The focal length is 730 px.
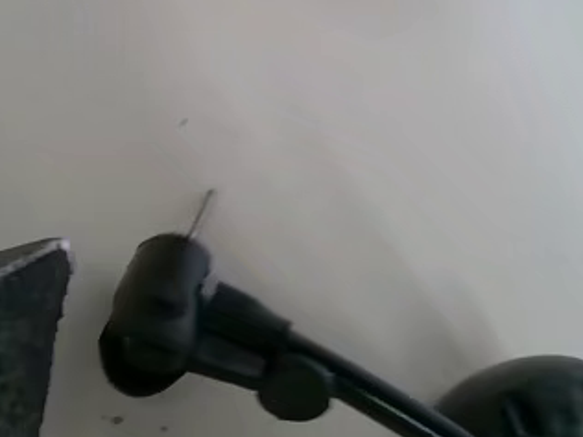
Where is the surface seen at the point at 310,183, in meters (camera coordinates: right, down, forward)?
(0.005, -0.009, 0.177)

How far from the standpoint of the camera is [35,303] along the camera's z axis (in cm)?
8.5

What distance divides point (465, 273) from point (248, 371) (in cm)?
9.3

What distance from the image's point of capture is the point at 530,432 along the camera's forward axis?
14.5 cm

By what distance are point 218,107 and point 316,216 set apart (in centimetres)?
3.5

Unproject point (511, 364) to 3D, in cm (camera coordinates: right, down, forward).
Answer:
(4.8, 3.1, 15.7)

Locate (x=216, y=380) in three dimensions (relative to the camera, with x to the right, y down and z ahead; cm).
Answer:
(-1.3, 2.9, 12.9)

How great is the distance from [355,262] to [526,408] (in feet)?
0.166

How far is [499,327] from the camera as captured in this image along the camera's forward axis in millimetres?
200

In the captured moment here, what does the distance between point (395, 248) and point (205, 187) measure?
0.056m

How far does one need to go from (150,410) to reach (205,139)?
0.064 meters

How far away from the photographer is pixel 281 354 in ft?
0.421

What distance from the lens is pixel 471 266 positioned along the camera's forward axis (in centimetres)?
20.4

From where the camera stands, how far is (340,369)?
12.9 centimetres

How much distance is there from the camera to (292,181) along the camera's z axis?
0.570 ft

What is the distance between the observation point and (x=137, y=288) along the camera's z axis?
0.125m

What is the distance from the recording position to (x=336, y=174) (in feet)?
0.607
